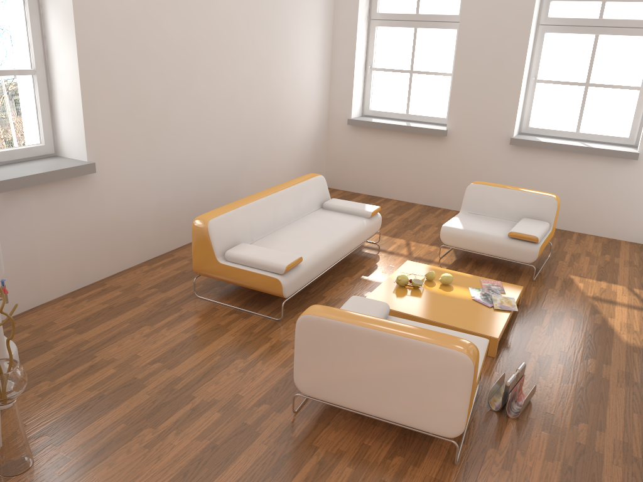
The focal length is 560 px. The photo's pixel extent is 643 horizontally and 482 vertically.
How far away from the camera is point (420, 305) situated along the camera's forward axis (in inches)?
162

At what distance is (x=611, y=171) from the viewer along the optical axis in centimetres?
616

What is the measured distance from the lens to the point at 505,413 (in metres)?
3.19

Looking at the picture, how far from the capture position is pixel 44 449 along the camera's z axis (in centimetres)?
274

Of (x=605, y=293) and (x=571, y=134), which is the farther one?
(x=571, y=134)

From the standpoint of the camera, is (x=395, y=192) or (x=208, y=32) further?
(x=395, y=192)

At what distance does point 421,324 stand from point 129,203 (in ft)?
8.97

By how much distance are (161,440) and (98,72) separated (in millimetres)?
2797

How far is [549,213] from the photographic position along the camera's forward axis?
537cm

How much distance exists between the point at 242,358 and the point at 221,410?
1.77ft

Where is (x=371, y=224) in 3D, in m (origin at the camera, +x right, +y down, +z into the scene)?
(0.49, -0.16, 5.42)

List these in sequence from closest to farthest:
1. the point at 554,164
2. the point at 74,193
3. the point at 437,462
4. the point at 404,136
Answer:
the point at 437,462
the point at 74,193
the point at 554,164
the point at 404,136

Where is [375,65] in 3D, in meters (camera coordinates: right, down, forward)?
(0.75, -2.46, 7.80)

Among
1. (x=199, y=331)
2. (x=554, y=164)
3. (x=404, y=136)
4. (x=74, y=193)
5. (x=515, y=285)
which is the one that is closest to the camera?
(x=199, y=331)

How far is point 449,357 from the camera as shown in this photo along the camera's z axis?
256cm

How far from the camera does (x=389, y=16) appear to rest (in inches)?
282

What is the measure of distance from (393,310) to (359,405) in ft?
4.16

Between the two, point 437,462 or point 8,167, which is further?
point 8,167

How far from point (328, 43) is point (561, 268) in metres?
4.03

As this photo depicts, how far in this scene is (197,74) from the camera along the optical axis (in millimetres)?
5154

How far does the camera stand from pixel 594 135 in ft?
21.1

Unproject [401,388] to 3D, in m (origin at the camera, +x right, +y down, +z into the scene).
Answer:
(0.39, 0.72, 2.71)

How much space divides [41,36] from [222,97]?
1.80 meters
